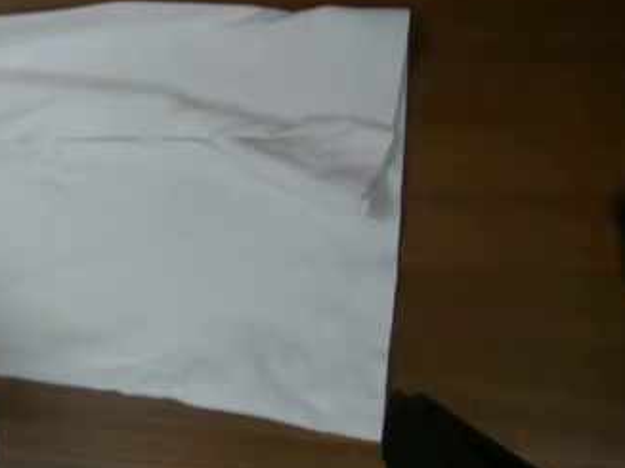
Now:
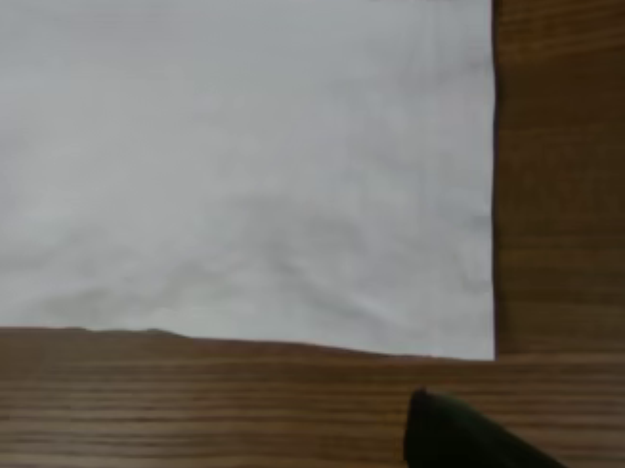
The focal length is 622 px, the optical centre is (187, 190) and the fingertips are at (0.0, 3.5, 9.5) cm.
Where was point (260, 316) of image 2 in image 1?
[241, 396]
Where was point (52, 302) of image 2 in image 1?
[99, 371]
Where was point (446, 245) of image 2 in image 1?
[359, 366]
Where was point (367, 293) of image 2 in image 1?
[309, 391]
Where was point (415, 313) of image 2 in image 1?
[337, 407]
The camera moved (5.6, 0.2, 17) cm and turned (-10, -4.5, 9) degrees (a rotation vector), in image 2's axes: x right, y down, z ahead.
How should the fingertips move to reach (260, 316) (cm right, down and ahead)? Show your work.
In image 1: (241, 396)
Lens distortion: small
With the camera's turn undone = (241, 396) rotated by (10, 4.5, -9) degrees = (310, 269)
Parallax in x = 310 - 260 = 50 px
Pixels from centre = 310 - 187 = 123 px
Depth = (focal length * move right - pixels from centre * move ahead) / parallax = (622 * 5.6 - 123 * 17) / 50 = (3483.2 - 2091) / 50 = 1392.2 / 50 = 27.8 cm
Right of the camera = (x - centre x) * depth / focal length = (260 - 187) * 27.8 / 622 = 3.3 cm
Down from the camera = (y - centre y) * depth / focal length = (316 - 190) * 27.8 / 622 = 5.6 cm
Offset = (right, down, depth) - fingertips = (3.3, 5.6, 27.8) - (0.0, 3.5, 9.5) = (3.3, 2.1, 18.3) cm
Between the fingers? no
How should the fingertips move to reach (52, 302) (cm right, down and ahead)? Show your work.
In image 1: (99, 371)
Lens distortion: small
With the camera's turn undone = (99, 371) rotated by (10, 4.5, -9) degrees = (170, 265)
Parallax in x = 170 - 52 = 118 px
Pixels from centre = 170 - 187 = -17 px
Depth = (focal length * move right - pixels from centre * move ahead) / parallax = (622 * 5.6 - (-17) * 17) / 118 = (3483.2 - (-289)) / 118 = 3772.2 / 118 = 32.0 cm
Right of the camera = (x - centre x) * depth / focal length = (52 - 187) * 32.0 / 622 = -6.9 cm
Down from the camera = (y - centre y) * depth / focal length = (302 - 190) * 32.0 / 622 = 5.8 cm
Offset = (right, down, depth) - fingertips = (-6.9, 5.8, 32.0) - (0.0, 3.5, 9.5) = (-6.9, 2.3, 22.5) cm
Between the fingers? no
